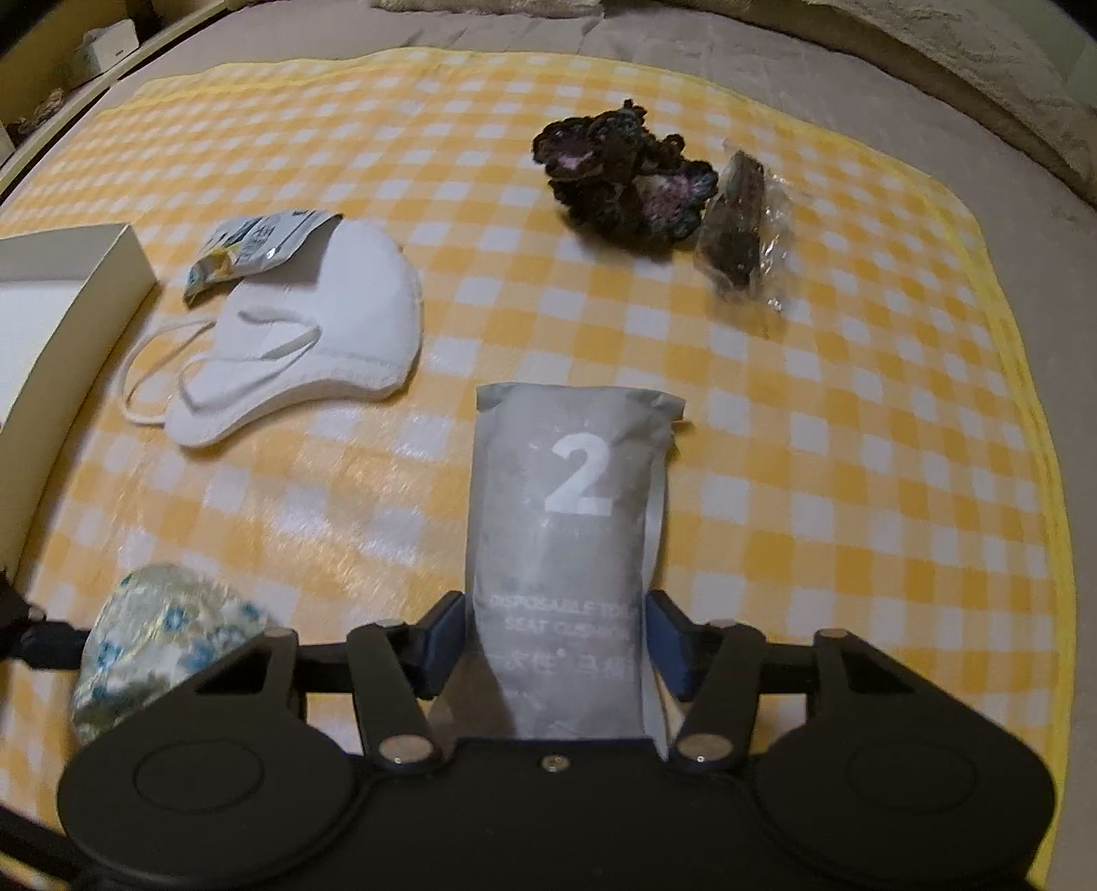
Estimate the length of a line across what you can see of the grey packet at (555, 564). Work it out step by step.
Actual size ≈ 5.5 cm
Endpoints: (465, 559), (654, 570)
Size in pixels = √((654 - 465)² + (570 - 559)²) = 189 px
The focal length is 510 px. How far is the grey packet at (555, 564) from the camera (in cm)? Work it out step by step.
Distance from the camera = focal length × actual size / size in pixels = 510 × 5.5 / 189 = 14.8 cm
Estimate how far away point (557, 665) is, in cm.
12.8
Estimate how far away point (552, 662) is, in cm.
12.8
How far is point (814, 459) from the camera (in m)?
0.20
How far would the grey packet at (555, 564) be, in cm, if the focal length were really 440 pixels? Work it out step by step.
Distance from the camera = focal length × actual size / size in pixels = 440 × 5.5 / 189 = 12.8 cm
